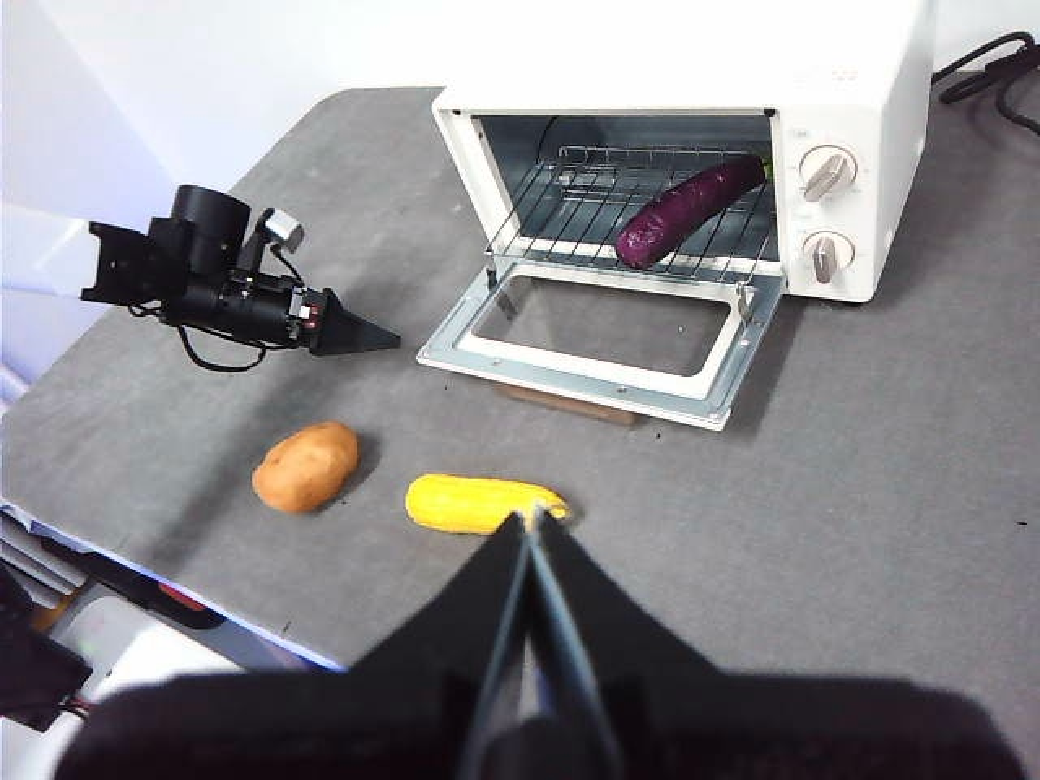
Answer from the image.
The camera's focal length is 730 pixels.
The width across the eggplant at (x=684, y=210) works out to 38 millimeters.
